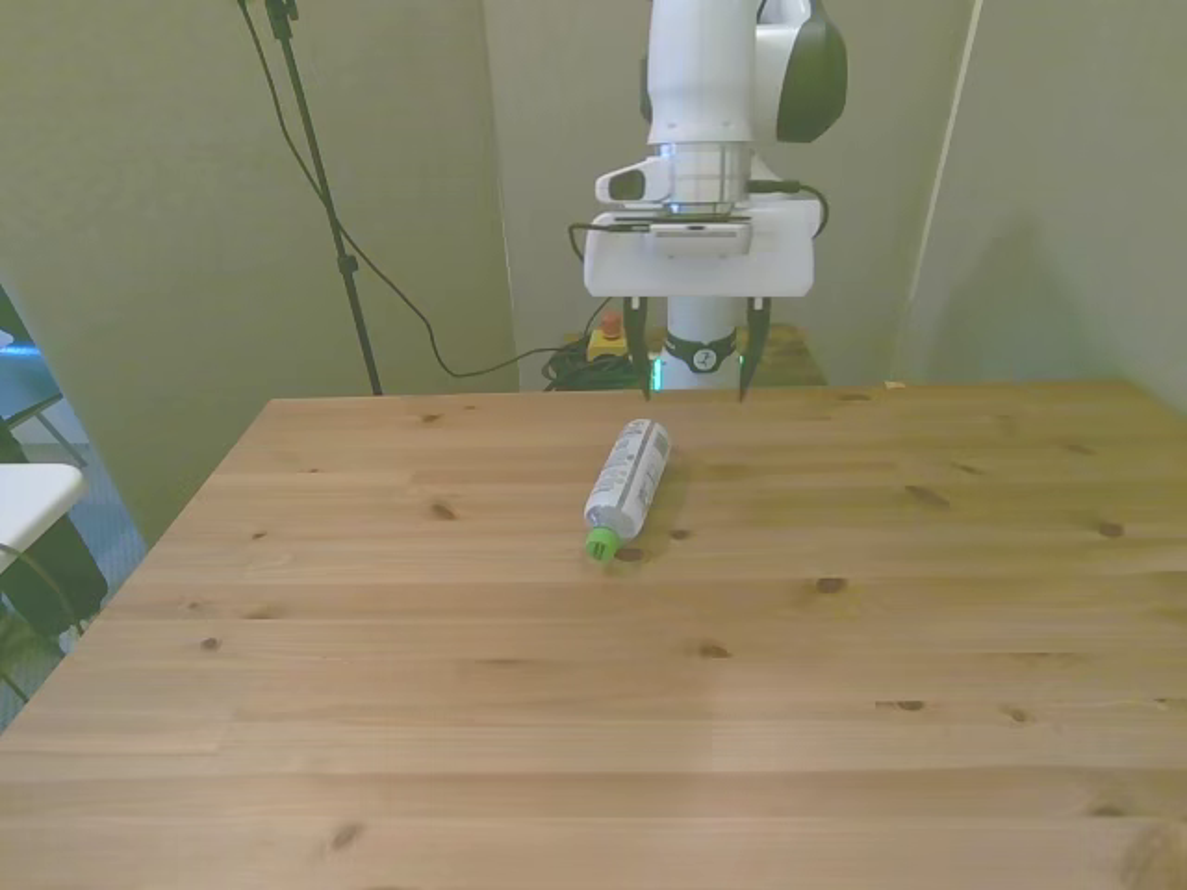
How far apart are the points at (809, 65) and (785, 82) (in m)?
0.022
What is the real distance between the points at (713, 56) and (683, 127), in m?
0.053
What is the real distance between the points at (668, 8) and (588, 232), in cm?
17.7
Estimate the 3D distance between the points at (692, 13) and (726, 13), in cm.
2.5
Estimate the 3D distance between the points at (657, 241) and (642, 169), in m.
0.063
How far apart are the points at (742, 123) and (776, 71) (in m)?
0.081
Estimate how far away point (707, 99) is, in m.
0.561
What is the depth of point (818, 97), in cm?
62.0
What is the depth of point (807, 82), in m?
0.616
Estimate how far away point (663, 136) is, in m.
0.584
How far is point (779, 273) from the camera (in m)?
0.621
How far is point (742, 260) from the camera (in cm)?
62.2
